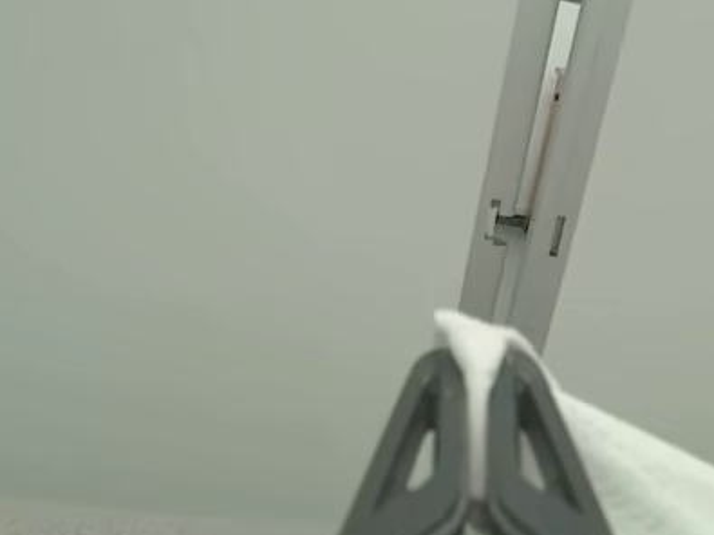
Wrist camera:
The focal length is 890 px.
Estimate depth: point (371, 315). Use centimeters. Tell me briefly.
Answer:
From the lens, point (371, 315) is about 75.1 cm away.
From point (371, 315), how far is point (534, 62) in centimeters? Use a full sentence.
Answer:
The vector from point (371, 315) to point (534, 62) has a length of 24.5 cm.
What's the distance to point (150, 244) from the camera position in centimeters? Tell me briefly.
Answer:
The picture puts point (150, 244) at a depth of 72.7 cm.
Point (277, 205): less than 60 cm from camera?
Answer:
no
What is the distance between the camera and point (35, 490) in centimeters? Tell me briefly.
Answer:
Point (35, 490) appears at a camera distance of 78.2 cm.
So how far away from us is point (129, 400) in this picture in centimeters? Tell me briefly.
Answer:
Point (129, 400) is at a depth of 76.5 cm.
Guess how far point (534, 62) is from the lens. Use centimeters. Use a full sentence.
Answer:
Relative to the camera, point (534, 62) sits at a depth of 69.4 cm.
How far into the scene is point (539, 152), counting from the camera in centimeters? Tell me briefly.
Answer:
Point (539, 152) appears at a camera distance of 71.4 cm.
